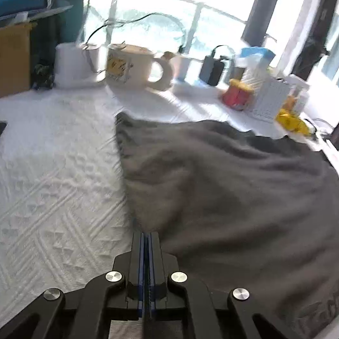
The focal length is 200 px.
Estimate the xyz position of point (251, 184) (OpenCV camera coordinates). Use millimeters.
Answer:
(108, 17, 243)

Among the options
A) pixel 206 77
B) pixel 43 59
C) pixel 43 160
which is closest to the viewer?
pixel 43 160

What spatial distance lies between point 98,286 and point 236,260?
13.6cm

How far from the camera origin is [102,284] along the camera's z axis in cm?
6.6

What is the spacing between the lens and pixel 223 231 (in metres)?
0.175

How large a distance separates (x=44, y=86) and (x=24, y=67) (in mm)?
57

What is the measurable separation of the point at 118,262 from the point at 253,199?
0.185 meters

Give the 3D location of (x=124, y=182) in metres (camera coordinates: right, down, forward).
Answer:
(-0.045, 0.013, 0.195)

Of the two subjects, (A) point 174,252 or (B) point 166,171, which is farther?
(B) point 166,171

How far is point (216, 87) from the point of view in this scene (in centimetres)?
43.7

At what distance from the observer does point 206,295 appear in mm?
63

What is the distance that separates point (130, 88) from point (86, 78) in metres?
0.089

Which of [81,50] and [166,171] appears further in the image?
[81,50]

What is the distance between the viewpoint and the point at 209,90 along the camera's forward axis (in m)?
0.432

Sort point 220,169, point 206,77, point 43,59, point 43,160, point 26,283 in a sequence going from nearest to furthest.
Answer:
1. point 26,283
2. point 43,160
3. point 220,169
4. point 43,59
5. point 206,77

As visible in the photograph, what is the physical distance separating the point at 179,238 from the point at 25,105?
299 millimetres

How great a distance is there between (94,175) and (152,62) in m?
0.265

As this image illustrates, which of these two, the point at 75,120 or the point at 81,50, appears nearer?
the point at 75,120

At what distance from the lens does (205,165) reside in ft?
0.699

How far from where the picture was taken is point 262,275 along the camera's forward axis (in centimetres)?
15.5

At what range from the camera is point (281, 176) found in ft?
0.948

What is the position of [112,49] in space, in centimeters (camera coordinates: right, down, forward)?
(-9.9, -22.8, 31.1)

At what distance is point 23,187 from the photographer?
15.4 cm
